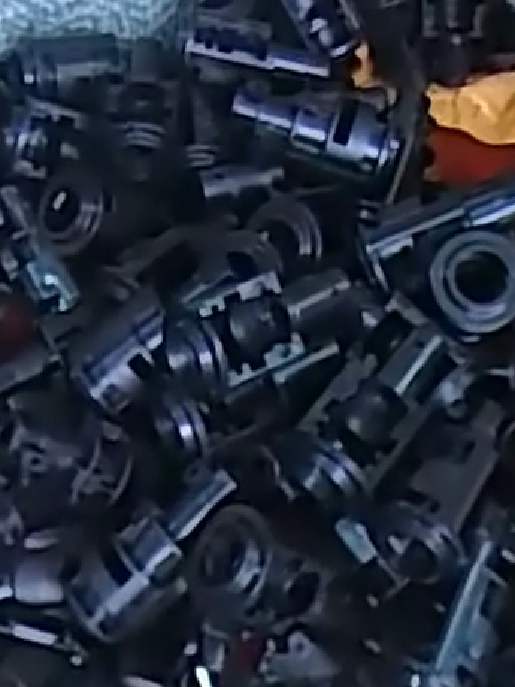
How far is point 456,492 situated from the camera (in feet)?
0.985

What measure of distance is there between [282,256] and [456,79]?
0.140 metres

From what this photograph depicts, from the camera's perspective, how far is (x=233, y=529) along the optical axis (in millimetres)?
300

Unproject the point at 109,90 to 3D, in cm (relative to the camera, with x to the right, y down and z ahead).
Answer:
(-4.9, -8.3, 37.3)

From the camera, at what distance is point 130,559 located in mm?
312

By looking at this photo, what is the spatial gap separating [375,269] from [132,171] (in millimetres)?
86

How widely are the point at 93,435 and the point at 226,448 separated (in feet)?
0.121

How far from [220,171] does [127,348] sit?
0.235ft

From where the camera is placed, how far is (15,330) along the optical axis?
37.5 centimetres

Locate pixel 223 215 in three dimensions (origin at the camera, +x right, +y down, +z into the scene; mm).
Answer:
(-11, -40, 354)

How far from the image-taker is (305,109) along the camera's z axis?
0.349 m

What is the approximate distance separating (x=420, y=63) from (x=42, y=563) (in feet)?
0.744

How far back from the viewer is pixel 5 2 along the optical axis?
1.247 ft

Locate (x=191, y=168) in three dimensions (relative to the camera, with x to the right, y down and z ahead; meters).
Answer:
(-0.021, -0.056, 0.364)

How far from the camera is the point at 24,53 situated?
38.4 cm

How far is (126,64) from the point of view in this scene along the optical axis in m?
0.383

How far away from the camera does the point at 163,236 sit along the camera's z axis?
0.345 m
